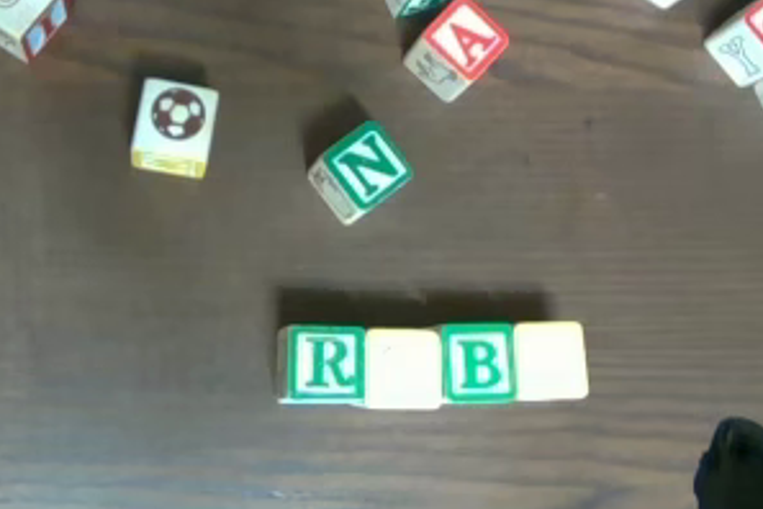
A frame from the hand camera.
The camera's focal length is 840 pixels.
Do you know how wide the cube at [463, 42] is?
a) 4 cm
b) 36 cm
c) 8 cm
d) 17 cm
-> a
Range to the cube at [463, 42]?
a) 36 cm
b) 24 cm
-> a
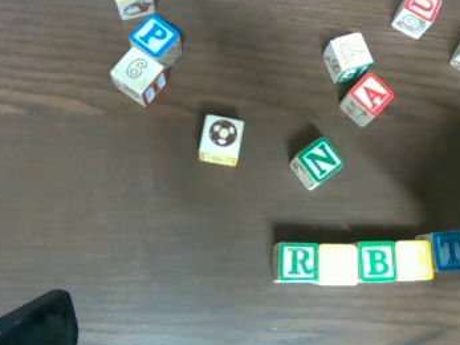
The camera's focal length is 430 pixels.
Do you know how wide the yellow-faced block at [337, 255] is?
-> 3 cm
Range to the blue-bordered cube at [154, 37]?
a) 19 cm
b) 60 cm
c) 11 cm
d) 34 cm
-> d
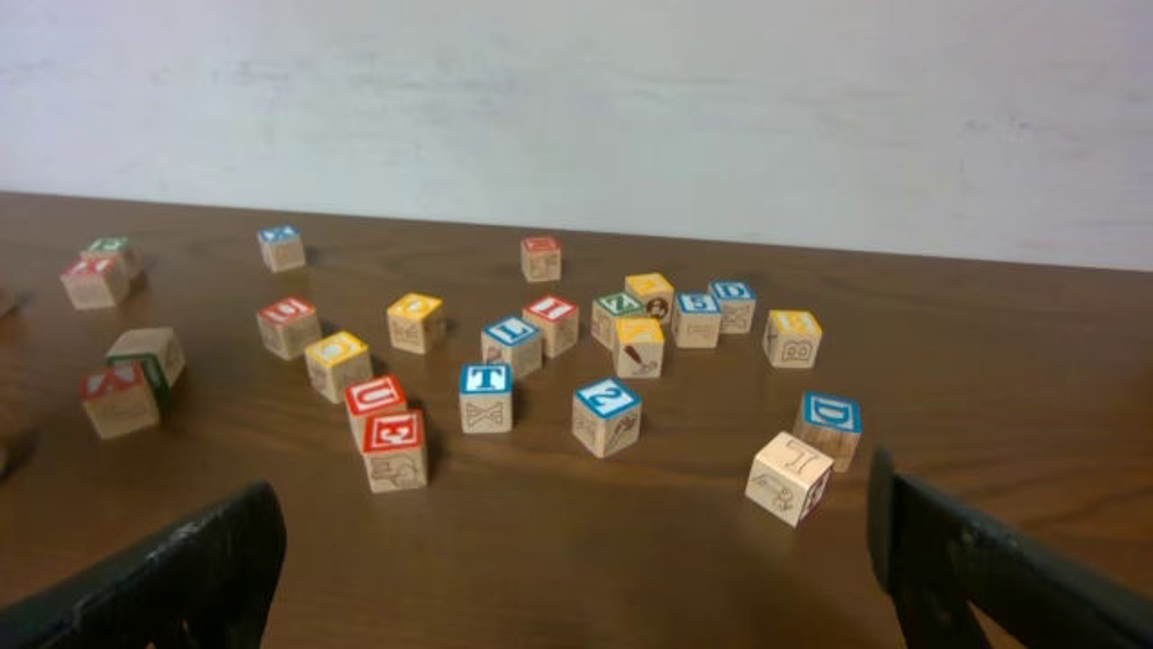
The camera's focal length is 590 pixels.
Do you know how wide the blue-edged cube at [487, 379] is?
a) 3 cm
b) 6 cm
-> a
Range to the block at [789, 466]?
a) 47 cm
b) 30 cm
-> b
